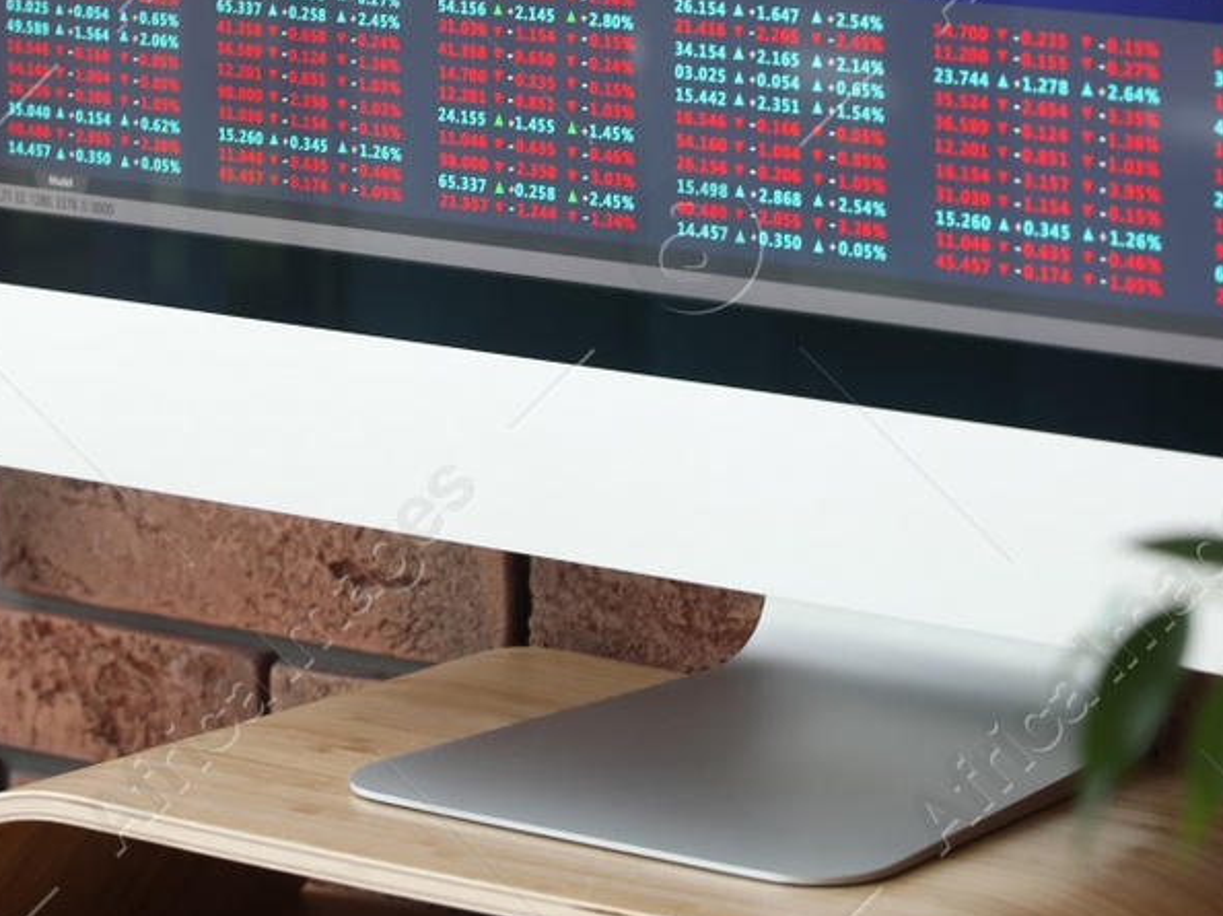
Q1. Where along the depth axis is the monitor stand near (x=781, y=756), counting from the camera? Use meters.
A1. 1.65 meters

